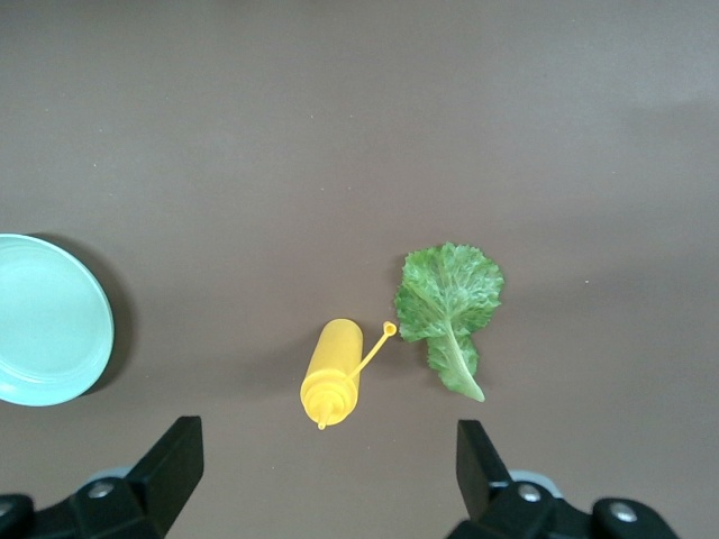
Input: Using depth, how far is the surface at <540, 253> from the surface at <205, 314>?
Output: 378 mm.
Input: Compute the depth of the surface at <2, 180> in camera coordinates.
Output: 467 mm.
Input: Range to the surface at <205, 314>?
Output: 492 mm.
